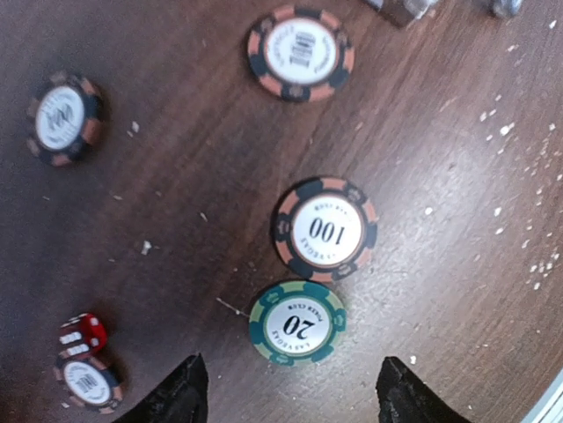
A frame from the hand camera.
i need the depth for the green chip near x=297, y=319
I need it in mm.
115 mm

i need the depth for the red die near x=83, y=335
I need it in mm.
97 mm

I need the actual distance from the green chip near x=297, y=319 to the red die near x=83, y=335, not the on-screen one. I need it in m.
0.092 m

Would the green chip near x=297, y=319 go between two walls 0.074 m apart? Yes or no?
yes

